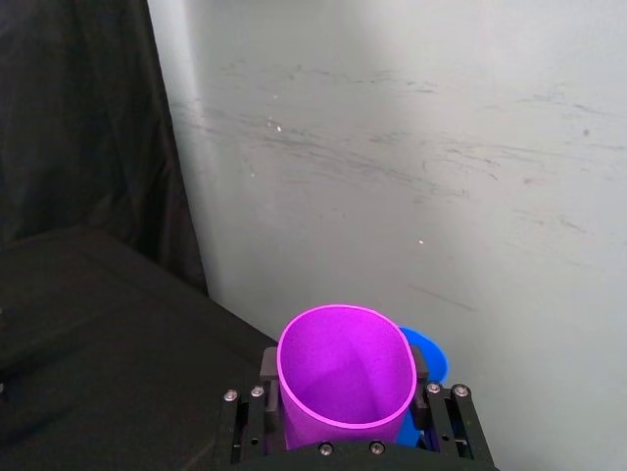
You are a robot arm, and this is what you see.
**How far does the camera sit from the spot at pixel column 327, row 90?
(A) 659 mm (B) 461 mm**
(A)

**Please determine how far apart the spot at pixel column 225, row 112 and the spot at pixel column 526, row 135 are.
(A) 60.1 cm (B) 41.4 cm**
(A)

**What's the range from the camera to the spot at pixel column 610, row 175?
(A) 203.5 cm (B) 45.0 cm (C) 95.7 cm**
(B)

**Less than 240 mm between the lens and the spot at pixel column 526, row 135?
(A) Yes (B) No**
(B)

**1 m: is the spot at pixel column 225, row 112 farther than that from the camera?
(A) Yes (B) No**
(B)

